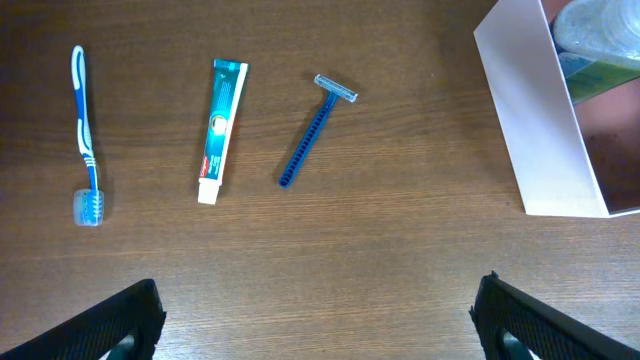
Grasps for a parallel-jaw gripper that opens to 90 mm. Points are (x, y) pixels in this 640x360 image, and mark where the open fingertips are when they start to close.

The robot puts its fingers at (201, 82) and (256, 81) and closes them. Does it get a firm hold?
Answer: No

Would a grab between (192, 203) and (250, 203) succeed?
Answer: No

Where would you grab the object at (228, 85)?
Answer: [[202, 129], [245, 131]]

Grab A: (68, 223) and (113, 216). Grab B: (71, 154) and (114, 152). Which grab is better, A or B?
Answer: B

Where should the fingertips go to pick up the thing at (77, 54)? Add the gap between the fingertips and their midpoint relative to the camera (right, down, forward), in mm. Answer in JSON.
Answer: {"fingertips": [[76, 136], [104, 133]], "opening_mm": 30, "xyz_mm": [-238, -47, 332]}

